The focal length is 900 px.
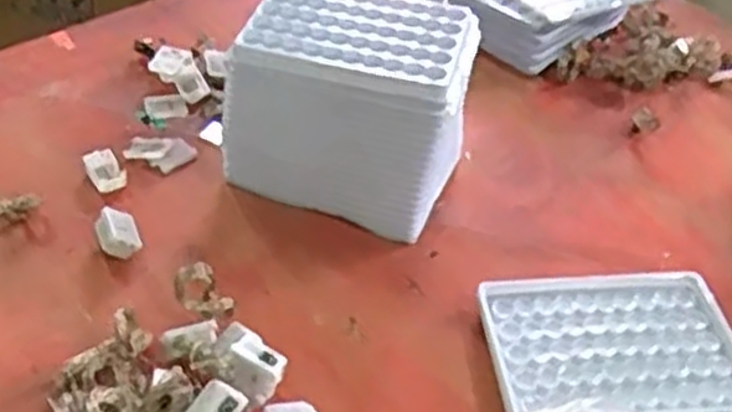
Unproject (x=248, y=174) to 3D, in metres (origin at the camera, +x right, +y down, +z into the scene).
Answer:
(-0.071, -0.019, 0.548)

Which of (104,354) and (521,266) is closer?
(104,354)

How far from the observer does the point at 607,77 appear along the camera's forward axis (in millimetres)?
677

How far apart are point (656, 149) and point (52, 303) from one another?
40.7 cm

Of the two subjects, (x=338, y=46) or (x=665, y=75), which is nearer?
(x=338, y=46)

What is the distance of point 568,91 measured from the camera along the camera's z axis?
26.50 inches

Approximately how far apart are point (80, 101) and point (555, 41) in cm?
34.3

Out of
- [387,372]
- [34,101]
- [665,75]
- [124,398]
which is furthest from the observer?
[665,75]

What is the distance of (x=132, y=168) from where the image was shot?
1.826 feet

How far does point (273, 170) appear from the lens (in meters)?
0.54

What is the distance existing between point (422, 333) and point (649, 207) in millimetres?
185

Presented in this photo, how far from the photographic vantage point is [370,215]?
0.54 m

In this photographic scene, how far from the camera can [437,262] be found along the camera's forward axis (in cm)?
53.1

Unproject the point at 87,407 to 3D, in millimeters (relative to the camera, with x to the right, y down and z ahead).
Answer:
(-123, 89, 399)

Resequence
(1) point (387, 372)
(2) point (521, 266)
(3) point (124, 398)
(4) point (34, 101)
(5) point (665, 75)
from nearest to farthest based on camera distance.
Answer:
(3) point (124, 398)
(1) point (387, 372)
(2) point (521, 266)
(4) point (34, 101)
(5) point (665, 75)

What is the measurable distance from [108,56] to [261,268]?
23.3 centimetres

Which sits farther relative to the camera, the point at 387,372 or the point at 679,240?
the point at 679,240

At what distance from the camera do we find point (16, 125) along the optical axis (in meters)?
0.58

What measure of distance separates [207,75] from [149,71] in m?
0.04

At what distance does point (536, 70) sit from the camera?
2.218 ft

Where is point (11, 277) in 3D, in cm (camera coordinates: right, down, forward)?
(-19.4, 3.9, 49.5)

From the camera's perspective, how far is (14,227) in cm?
52.3

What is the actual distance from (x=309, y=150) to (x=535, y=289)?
0.496 ft
